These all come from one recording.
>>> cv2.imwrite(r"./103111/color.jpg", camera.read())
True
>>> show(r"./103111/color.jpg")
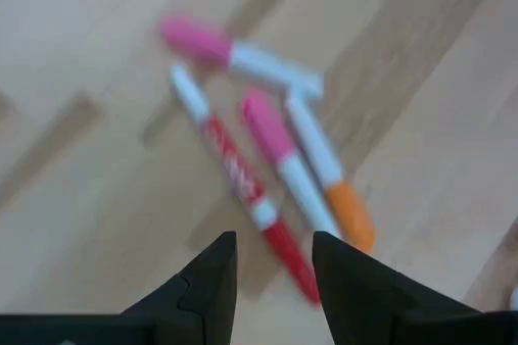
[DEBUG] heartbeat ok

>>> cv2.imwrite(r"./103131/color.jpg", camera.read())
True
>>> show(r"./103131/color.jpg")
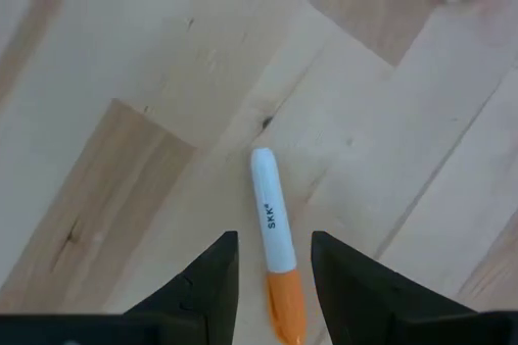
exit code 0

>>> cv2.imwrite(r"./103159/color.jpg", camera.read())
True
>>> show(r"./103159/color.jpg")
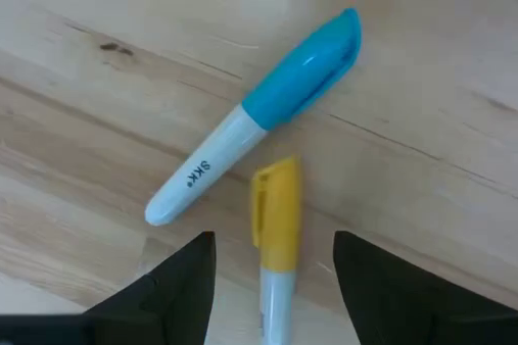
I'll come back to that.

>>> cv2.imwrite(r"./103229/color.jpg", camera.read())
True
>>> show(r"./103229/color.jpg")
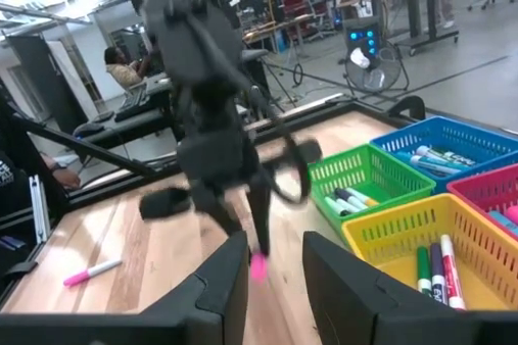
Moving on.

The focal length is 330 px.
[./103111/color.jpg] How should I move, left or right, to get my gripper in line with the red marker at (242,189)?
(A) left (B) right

A

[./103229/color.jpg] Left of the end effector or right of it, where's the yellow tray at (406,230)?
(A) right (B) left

A

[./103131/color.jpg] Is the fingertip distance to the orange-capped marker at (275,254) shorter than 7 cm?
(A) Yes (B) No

A

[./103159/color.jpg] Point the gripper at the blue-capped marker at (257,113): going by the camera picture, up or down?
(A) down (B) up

B

